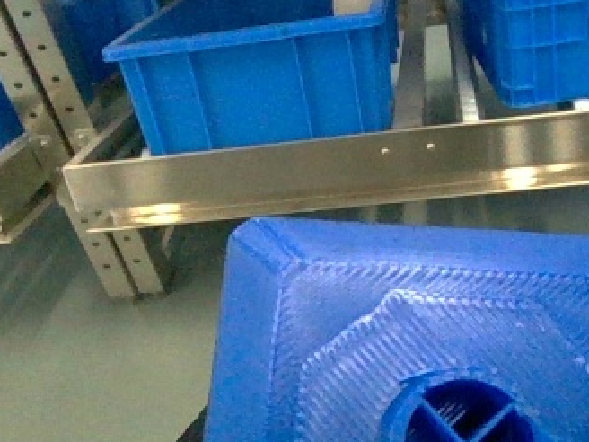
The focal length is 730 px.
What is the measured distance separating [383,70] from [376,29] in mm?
60

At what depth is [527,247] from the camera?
0.229 feet

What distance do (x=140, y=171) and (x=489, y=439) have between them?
3.166ft

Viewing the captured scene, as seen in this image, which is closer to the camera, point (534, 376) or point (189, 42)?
point (534, 376)

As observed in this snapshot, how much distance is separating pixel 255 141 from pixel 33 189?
40.0cm

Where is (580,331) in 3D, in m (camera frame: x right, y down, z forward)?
(0.026, 0.010, 0.065)

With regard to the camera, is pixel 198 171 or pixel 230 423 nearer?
pixel 230 423

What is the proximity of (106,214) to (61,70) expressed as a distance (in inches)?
8.69

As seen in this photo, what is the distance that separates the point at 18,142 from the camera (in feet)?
3.852

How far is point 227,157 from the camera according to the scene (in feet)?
3.166

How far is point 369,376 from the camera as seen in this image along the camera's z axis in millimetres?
65

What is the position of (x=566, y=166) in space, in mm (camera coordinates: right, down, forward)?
(344, -69, 892)

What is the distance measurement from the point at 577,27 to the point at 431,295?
92.5 cm

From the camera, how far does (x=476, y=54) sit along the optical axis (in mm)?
1163

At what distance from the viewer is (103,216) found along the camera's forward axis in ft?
3.469

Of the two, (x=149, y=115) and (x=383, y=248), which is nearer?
(x=383, y=248)

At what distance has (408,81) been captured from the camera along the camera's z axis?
42.49 inches

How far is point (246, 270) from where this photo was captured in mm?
70

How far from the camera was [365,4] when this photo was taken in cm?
124.8

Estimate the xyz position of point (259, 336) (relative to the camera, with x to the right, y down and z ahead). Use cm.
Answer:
(-0.3, 1.1, 6.7)
